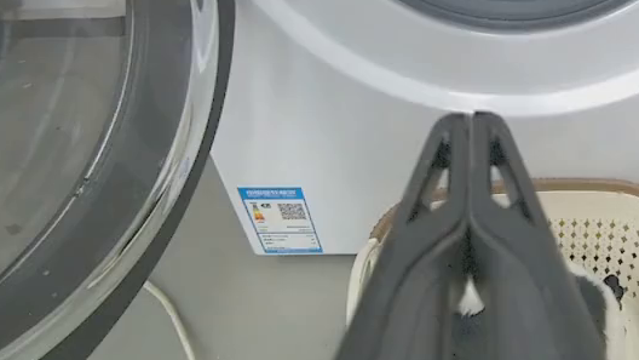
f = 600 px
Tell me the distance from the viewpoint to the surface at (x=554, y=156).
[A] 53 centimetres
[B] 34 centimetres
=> A
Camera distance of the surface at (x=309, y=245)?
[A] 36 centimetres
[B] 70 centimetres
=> B
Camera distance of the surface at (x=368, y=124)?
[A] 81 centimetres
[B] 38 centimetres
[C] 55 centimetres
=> C
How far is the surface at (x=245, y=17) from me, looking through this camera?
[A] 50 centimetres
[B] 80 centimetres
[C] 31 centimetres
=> A
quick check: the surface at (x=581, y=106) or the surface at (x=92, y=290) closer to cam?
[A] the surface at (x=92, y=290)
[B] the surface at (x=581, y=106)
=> A
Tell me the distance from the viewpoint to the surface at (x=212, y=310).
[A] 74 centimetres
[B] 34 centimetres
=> A
